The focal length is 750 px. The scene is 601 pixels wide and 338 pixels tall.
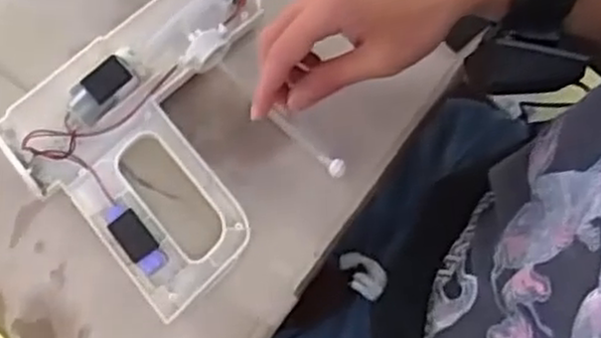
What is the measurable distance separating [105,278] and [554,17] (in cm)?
32.9

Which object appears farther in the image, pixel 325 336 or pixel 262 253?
pixel 325 336

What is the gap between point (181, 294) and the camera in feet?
1.58

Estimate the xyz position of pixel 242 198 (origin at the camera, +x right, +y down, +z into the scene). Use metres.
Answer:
(-0.041, 0.021, 0.534)

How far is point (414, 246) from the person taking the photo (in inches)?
26.67

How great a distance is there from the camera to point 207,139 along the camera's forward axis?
0.54 m

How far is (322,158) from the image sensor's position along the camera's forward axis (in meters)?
0.54

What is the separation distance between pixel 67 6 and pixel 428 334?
35.7cm

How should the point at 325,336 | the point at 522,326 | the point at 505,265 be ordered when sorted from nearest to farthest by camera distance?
the point at 522,326
the point at 505,265
the point at 325,336

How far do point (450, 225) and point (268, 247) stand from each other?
215mm

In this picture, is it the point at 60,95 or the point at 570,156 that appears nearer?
the point at 570,156

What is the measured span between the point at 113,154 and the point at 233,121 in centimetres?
9.2

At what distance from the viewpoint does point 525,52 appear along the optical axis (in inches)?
18.49

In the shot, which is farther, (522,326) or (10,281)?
(10,281)

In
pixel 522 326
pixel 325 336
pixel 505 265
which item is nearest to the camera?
pixel 522 326

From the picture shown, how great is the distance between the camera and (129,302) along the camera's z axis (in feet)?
1.63

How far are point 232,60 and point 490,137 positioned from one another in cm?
26.1

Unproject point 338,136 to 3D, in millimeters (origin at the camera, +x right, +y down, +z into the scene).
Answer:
(27, -24, 546)

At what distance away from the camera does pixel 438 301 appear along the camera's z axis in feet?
1.76

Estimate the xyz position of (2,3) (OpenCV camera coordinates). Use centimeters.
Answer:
(-22.7, -12.6, 54.5)

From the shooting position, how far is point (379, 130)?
1.806ft

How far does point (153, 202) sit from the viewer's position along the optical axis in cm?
51.8

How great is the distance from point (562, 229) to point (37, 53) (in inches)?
15.08
